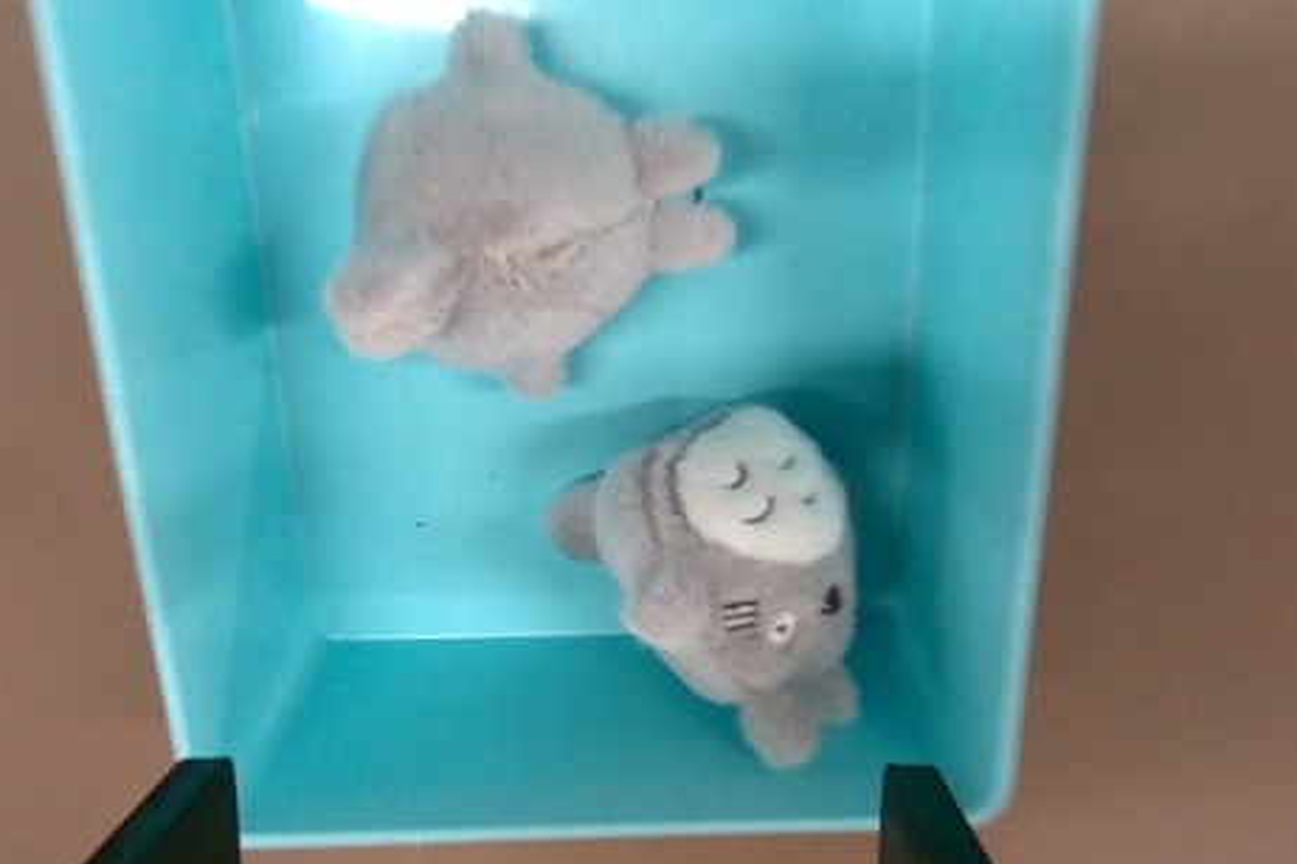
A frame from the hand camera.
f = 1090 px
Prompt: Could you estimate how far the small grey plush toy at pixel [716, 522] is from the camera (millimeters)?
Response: 326

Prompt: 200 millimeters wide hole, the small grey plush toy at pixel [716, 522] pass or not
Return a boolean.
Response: true

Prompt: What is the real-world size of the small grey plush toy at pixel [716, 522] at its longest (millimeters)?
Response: 110

